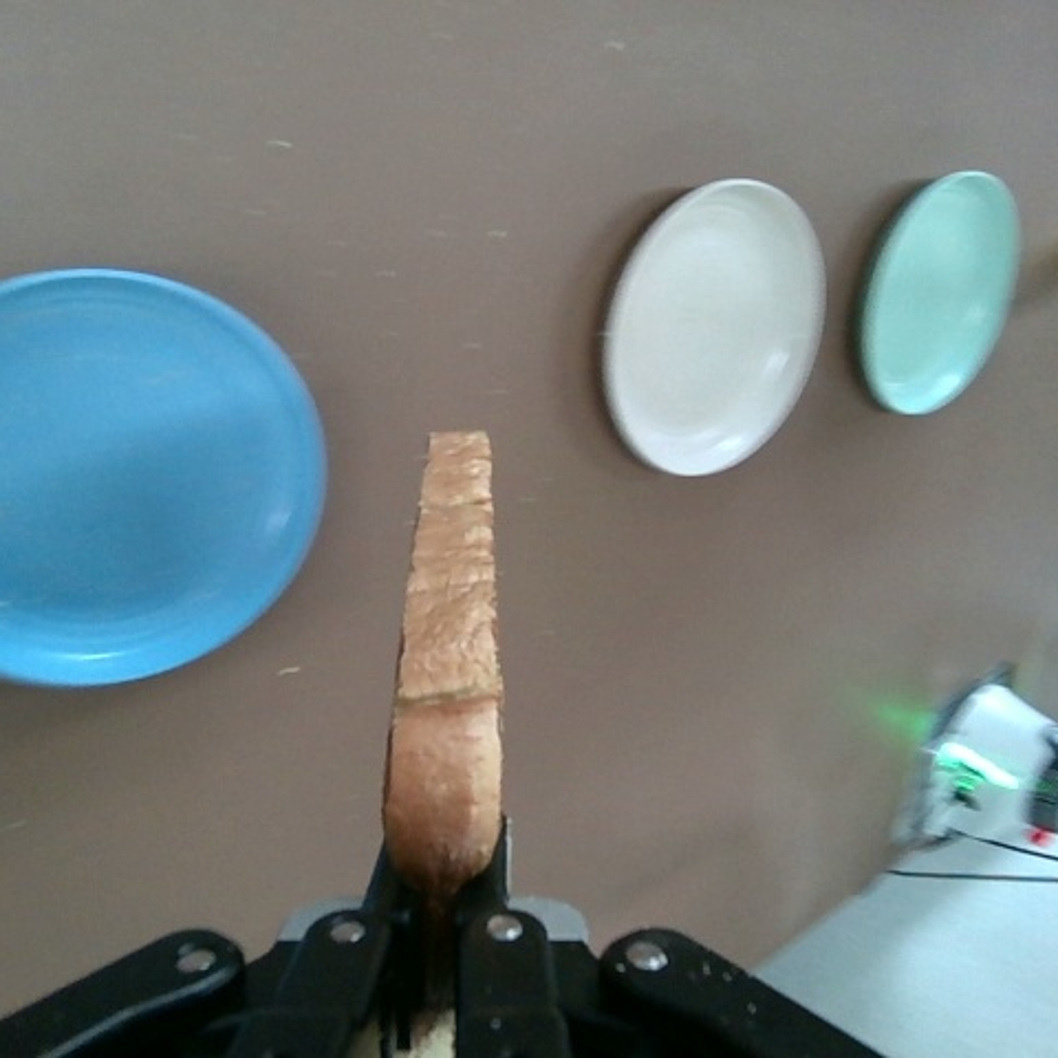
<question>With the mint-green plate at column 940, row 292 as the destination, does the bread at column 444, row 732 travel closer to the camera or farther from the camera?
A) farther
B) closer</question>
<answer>A</answer>
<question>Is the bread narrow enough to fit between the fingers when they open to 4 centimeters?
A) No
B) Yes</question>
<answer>B</answer>
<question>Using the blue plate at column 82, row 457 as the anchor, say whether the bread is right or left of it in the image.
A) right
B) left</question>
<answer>A</answer>
